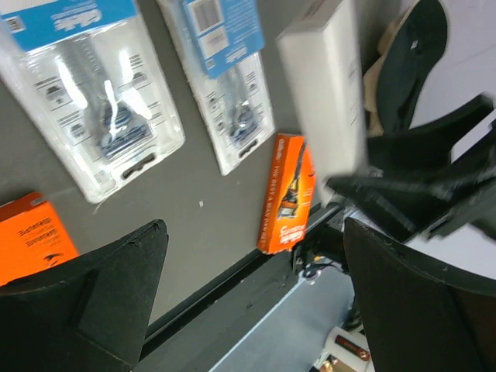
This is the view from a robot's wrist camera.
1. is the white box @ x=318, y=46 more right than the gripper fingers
Yes.
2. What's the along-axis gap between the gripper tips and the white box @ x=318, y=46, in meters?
0.096
